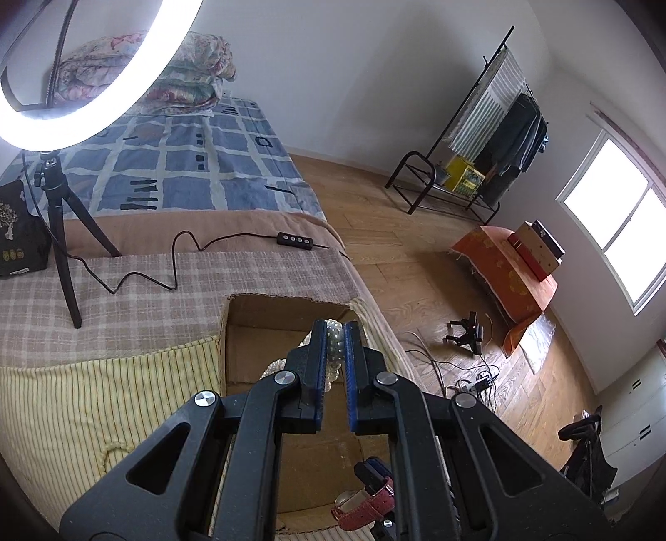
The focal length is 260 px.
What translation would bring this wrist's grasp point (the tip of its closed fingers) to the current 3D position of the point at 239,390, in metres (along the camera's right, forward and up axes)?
(-0.107, 0.120, -0.110)

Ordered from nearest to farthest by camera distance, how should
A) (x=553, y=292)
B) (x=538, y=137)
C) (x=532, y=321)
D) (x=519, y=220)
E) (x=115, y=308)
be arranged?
(x=115, y=308) < (x=532, y=321) < (x=553, y=292) < (x=538, y=137) < (x=519, y=220)

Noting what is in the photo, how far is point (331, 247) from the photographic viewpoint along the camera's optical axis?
0.50 metres

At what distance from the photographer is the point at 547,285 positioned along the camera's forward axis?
4.529 ft

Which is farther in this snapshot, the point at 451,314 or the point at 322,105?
the point at 322,105

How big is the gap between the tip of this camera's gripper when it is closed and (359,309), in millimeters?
295

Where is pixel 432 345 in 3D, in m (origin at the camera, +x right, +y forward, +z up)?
(0.392, 0.931, -0.330)

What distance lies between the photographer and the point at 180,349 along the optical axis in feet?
0.83

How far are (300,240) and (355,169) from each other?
154.0 cm

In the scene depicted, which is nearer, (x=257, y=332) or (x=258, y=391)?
(x=258, y=391)

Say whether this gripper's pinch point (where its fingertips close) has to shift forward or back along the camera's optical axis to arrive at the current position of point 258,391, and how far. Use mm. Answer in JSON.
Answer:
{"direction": "back", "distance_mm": 62}

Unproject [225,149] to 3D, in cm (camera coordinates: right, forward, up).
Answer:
(-32.1, 65.7, 33.5)

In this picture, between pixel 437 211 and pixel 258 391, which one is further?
pixel 437 211

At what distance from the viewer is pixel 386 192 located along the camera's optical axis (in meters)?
1.80

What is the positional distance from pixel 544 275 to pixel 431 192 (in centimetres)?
126.2

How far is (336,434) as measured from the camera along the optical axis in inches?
10.31

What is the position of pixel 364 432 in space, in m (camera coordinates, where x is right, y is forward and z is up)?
(0.009, 0.064, -0.051)

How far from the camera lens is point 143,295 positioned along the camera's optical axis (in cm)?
27.3

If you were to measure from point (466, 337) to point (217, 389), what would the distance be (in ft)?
3.31

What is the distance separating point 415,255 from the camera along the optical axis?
4.431ft

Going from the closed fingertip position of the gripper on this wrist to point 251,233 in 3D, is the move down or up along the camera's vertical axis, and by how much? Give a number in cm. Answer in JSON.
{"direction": "up", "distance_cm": 8.7}

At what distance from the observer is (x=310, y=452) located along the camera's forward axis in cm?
23.2

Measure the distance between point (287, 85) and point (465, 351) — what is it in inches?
65.45

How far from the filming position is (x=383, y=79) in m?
1.35

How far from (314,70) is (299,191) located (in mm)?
1056

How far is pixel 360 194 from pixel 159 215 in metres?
1.35

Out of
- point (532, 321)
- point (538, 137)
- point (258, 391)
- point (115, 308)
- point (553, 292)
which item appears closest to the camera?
point (258, 391)
